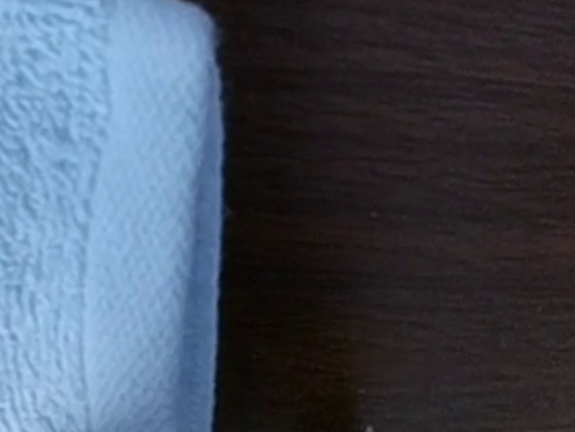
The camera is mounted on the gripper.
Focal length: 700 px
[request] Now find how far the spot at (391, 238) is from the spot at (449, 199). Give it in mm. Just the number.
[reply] 10
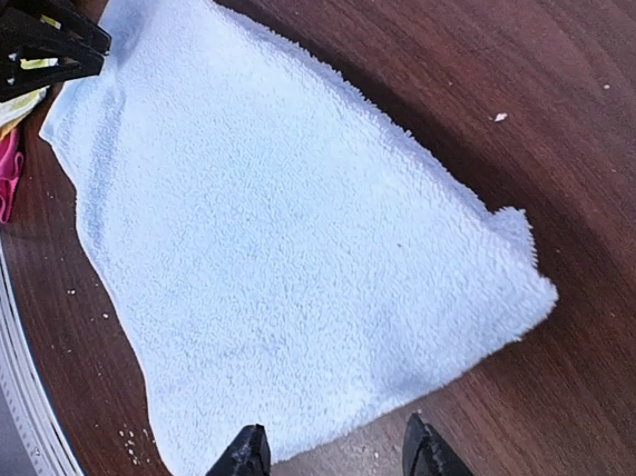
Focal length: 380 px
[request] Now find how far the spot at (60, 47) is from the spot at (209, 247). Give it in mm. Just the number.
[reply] 159
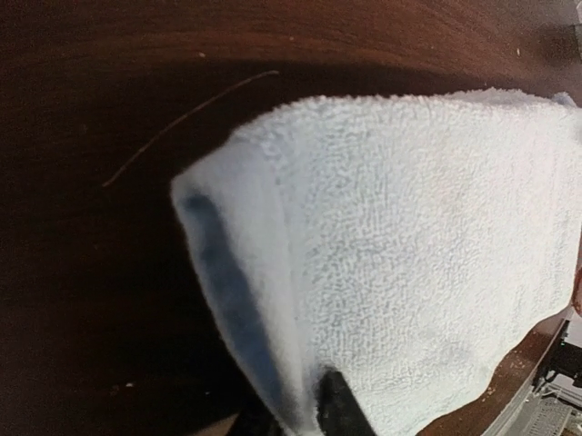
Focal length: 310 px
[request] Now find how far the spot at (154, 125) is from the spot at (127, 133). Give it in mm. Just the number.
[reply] 7
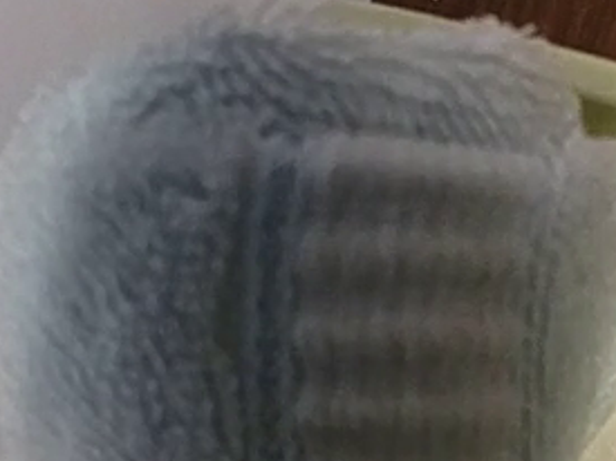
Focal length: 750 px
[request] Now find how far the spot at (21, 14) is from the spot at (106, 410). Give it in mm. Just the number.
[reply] 216
